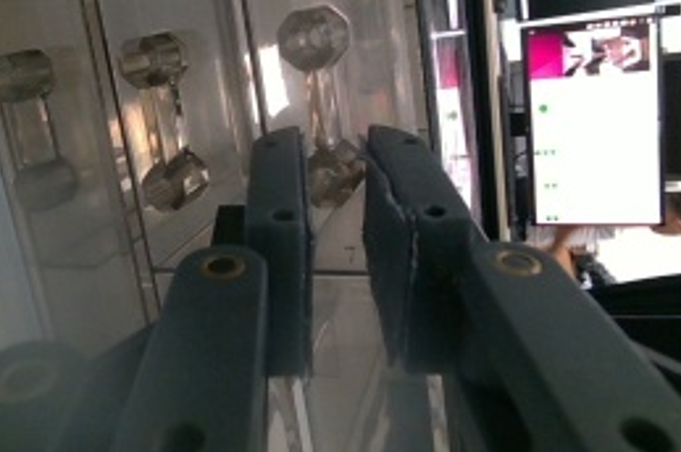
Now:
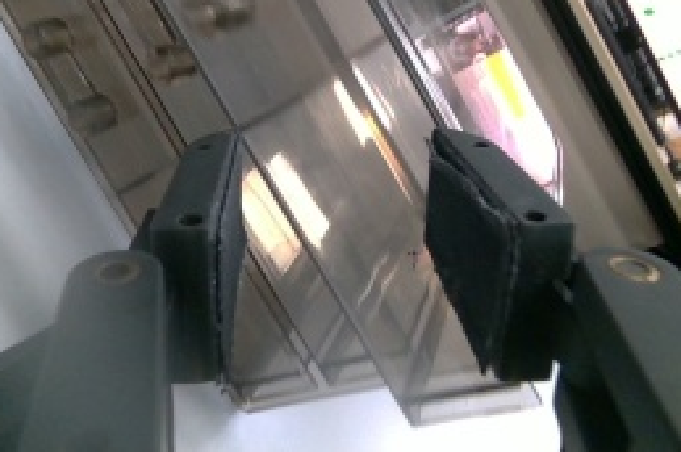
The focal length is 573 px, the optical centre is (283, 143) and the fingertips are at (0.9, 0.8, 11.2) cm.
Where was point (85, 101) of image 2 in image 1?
[42, 165]
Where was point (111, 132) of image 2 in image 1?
[62, 209]
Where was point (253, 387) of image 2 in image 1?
out of view
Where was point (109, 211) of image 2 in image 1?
[23, 300]
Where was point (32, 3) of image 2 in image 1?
[15, 23]
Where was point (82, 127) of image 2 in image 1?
[28, 196]
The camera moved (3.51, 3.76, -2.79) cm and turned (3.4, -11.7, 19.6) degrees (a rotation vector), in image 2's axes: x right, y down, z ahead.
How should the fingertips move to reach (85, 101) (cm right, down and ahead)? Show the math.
In image 1: (42, 165)
Lens distortion: small
With the camera's turn undone = (42, 165) rotated by (-3.4, 11.7, -19.6) degrees = (193, 253)
Parallax in y = 253 - 101 = 152 px
Pixels from centre = 253 - 143 = 110 px
Depth = (focal length · move down - pixels from centre · move ahead) / parallax = (573 · 3.76 - 110 · (-2.79)) / 152 = (2154.48 - (-306.9)) / 152 = 2461.38 / 152 = 16.2 cm
Right of the camera = (x - centre x) · depth / focal length = (85 - 283) · 16.2 / 573 = -5.6 cm
Down from the camera = (y - centre y) · depth / focal length = (101 - 143) · 16.2 / 573 = -1.2 cm
From the fingertips = (right, down, depth) - fingertips = (-5.6, -1.2, 16.2) - (0.9, 0.8, 11.2) = (-6.5, -2.0, 5.0) cm
Would closing now pinch that exact spot? no
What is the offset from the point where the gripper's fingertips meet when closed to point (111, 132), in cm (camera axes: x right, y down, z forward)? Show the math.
In image 1: (62, 209)
Lens distortion: small
With the camera's turn undone = (62, 209) rotated by (-3.4, 11.7, -19.6) degrees = (223, 288)
Parallax in y = 288 - 132 = 156 px
Pixels from centre = 288 - 143 = 145 px
Depth = (focal length · move down - pixels from centre · move ahead) / parallax = (573 · 3.76 - 145 · (-2.79)) / 156 = (2154.48 - (-404.55)) / 156 = 2559.03 / 156 = 16.4 cm
Right of the camera = (x - centre x) · depth / focal length = (111 - 283) · 16.4 / 573 = -4.9 cm
Down from the camera = (y - centre y) · depth / focal length = (132 - 143) · 16.4 / 573 = -0.3 cm
From the fingertips = (right, down, depth) - fingertips = (-4.9, -0.3, 16.4) - (0.9, 0.8, 11.2) = (-5.8, -1.1, 5.2) cm
Would closing now pinch that exact spot? no
